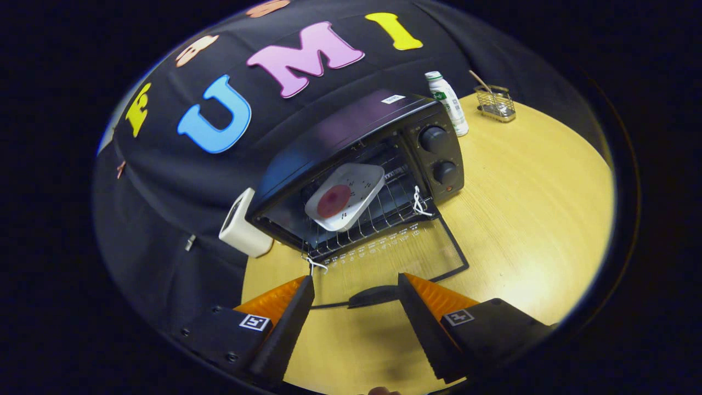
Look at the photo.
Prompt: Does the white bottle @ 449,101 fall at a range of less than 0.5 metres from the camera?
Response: Yes.

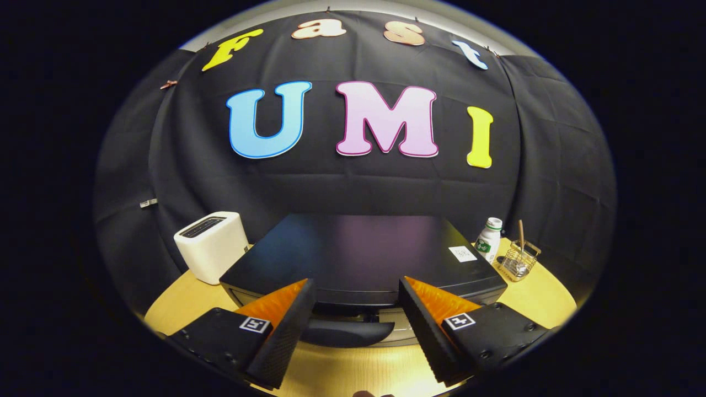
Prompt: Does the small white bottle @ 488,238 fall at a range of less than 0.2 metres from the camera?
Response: No.

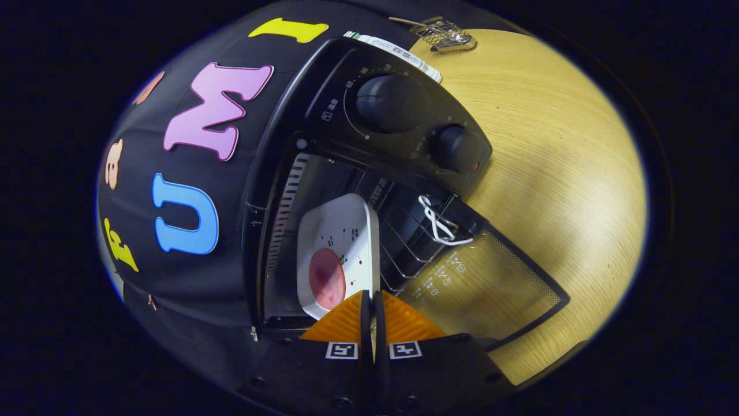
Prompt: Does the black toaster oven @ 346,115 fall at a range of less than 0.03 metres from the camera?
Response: No.

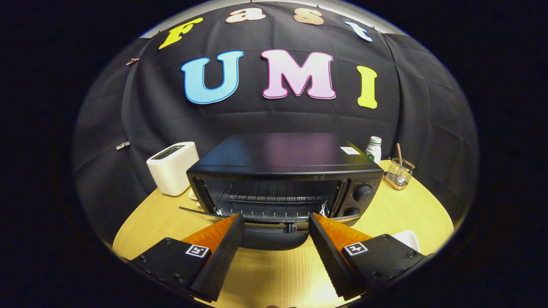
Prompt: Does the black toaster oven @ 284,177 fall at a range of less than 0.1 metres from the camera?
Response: No.

